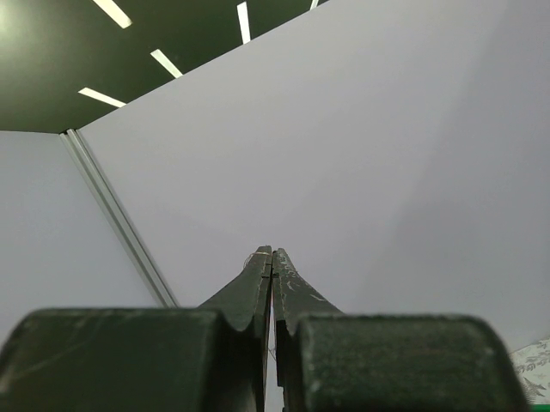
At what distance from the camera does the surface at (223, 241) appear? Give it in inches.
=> 30 inches
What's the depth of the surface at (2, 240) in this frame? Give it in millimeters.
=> 458 millimeters
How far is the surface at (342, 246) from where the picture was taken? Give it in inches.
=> 30 inches
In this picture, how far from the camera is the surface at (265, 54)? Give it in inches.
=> 27 inches
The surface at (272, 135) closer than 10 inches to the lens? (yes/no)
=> no
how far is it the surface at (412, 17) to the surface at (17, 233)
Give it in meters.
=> 0.82 meters
